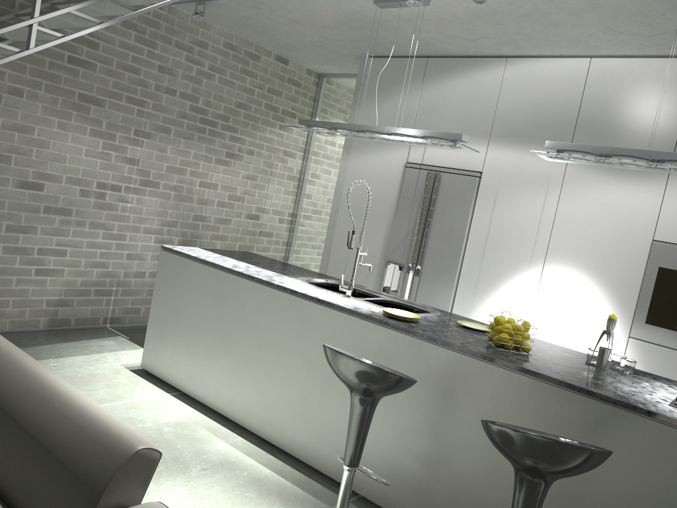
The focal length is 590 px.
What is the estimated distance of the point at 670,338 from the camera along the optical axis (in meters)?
3.98

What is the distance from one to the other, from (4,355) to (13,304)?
9.11 ft

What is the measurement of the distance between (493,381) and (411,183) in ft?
9.17

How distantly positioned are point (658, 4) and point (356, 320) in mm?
2477

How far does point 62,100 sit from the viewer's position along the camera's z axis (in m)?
4.72

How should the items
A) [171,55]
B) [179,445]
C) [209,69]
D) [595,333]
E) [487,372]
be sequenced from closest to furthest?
[487,372] < [179,445] < [595,333] < [171,55] < [209,69]

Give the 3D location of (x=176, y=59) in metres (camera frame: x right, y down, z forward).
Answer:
(-1.51, -1.80, 5.44)

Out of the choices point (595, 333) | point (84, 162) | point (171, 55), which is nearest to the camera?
point (595, 333)

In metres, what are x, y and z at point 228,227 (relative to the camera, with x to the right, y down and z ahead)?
(-1.19, -0.28, 6.34)

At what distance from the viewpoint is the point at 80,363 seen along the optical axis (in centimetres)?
439

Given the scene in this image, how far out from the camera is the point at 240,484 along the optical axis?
309 centimetres

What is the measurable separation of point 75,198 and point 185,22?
1.91 m

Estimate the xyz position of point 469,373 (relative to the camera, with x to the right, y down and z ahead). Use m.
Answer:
(0.63, 0.58, 2.84)

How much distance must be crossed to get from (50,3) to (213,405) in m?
3.24

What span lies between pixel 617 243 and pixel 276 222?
3.83 m

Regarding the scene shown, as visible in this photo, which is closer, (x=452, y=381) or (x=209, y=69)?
(x=452, y=381)

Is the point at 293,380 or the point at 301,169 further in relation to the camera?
the point at 301,169

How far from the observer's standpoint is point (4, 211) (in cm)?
456

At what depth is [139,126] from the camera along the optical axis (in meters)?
5.29

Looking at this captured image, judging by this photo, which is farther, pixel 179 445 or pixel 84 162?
pixel 84 162

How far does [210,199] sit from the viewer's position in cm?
607

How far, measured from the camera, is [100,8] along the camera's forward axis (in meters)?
4.25

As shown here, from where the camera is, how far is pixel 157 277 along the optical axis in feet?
14.6
